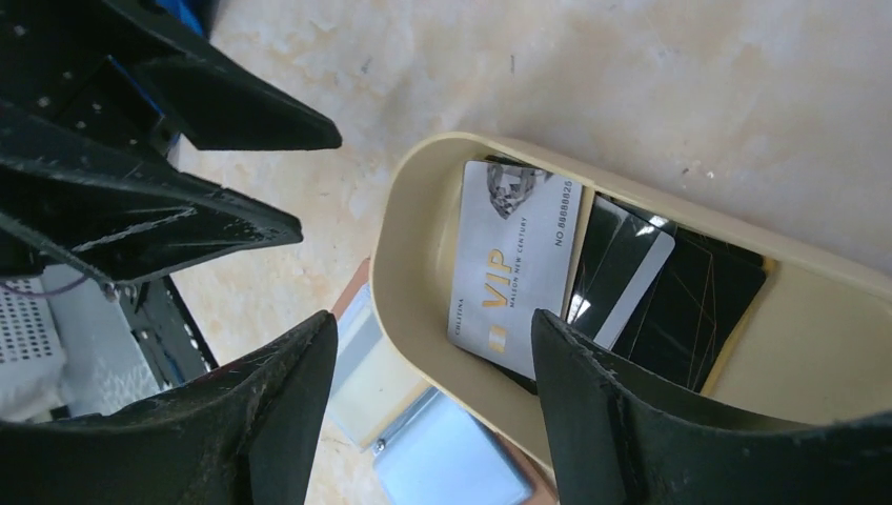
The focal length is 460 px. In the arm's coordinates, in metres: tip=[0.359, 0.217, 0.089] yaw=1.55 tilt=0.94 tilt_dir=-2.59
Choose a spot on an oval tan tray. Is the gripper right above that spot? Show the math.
Oval tan tray: at (807, 370)
Where the gripper would land: (510, 292)
Offset right in the image ≈ 0.101 m
Offset up in the image ≈ -0.015 m
Image right, in the arm's axes = (cos(yaw), sin(yaw)) = (cos(1.55), sin(1.55)) = (0.021, 1.000)
Image up, in the arm's axes = (-sin(yaw), cos(yaw)) = (-1.000, 0.021)
Move = offset right * image right + offset up * image up = 0.101 * (0.021, 1.000) + (-0.015) * (-1.000, 0.021) = (0.017, 0.101) m
Target = tip + move = (0.359, 0.217) + (0.017, 0.101) = (0.376, 0.318) m
Length of the move = sqrt(0.017^2 + 0.101^2) = 0.102 m
Lined up (within 0.02 m)? 0.102 >= 0.02, so no
